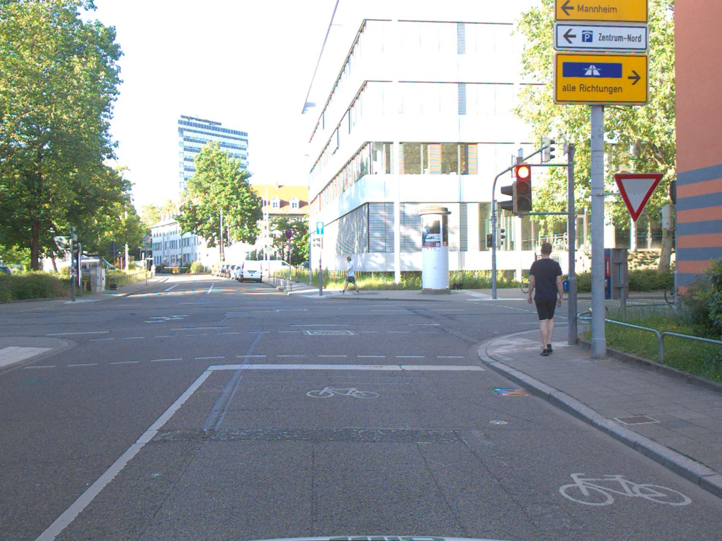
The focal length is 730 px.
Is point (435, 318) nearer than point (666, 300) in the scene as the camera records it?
No

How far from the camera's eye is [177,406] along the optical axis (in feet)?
26.7

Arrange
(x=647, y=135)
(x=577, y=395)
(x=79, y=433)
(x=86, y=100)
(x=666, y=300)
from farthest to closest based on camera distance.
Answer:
(x=647, y=135) > (x=86, y=100) > (x=666, y=300) > (x=577, y=395) > (x=79, y=433)

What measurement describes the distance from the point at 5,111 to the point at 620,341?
26900mm

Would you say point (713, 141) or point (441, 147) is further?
point (441, 147)

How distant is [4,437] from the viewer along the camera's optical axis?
702 cm

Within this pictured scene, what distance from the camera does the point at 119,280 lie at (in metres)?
55.5

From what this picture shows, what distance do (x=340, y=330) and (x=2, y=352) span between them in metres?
7.16

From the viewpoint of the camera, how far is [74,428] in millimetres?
7284

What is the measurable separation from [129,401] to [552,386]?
5.29 meters

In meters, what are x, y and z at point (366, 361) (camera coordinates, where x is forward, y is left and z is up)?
(11.87, -0.08, -1.42)

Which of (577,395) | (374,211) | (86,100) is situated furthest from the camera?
(374,211)

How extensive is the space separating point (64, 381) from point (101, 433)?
399 cm

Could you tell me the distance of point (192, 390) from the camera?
9.14 metres

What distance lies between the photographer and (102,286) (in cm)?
4574

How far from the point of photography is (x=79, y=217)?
46.3 meters

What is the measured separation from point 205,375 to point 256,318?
10408mm

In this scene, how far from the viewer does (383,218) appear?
47.3 m

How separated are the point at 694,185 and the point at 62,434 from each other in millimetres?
14763

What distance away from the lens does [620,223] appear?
135 ft

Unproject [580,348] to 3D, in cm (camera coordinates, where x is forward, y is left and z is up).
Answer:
(1274, -382, -129)

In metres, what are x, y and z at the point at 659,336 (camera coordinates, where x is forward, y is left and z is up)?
(11.81, -4.79, -1.02)

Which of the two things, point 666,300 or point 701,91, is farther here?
point 701,91
